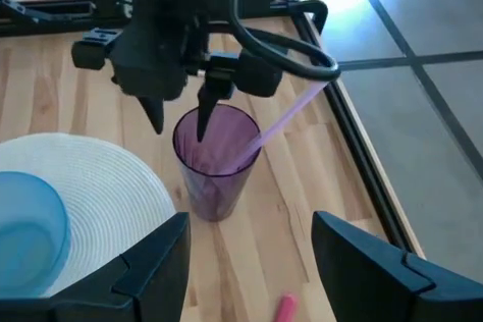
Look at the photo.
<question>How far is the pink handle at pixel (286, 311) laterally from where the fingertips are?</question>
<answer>right: 6.1 cm</answer>
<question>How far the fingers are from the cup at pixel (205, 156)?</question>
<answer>around 29.6 cm</answer>
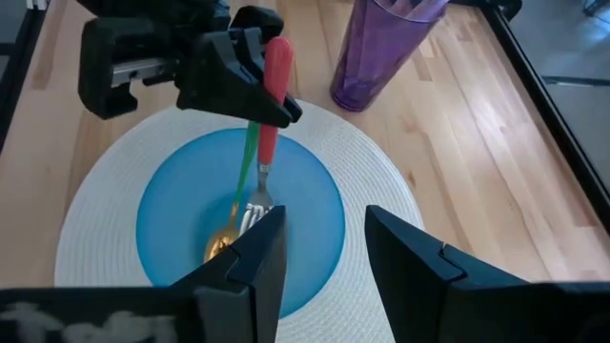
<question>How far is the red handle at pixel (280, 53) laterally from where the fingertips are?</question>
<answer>left: 2.6 cm</answer>
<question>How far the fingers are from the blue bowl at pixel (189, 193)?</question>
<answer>around 21.8 cm</answer>
